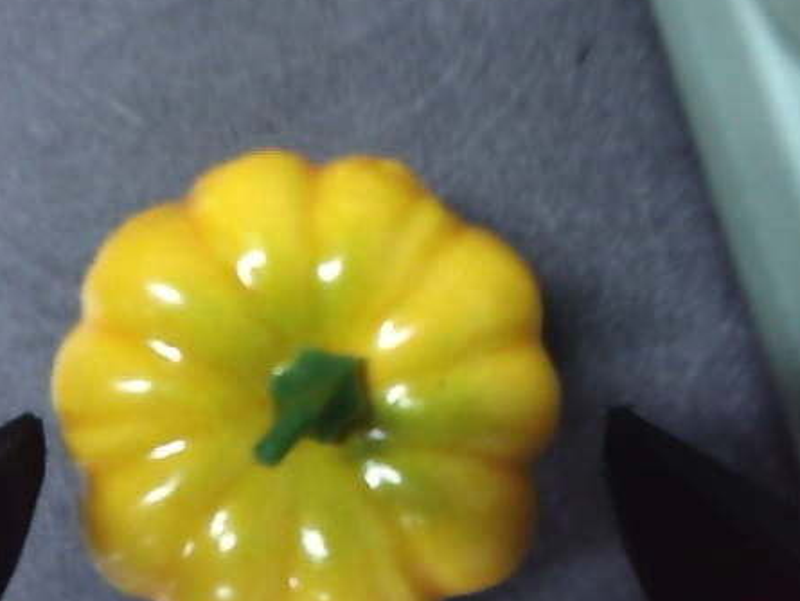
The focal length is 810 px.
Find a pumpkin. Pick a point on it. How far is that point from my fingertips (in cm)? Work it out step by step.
Where the fingertips would meet: pixel (329, 438), depth ~ 12.3 cm
Pumpkin: pixel (306, 400), depth ~ 10.9 cm
Ahead = object depth - fingertip depth = 10.9 - 12.3 = -1.4 cm
Right of the fingertips ~ -0.3 cm
Down from the fingertips ~ -0.9 cm
Distance = sqrt(ahead**2 + right**2 + down**2) = sqrt((-1.4)**2 + (-0.3)**2 + (-0.9)**2) = 1.7 cm
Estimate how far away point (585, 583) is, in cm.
15.6
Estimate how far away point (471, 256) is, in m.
0.120
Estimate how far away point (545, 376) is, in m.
0.120
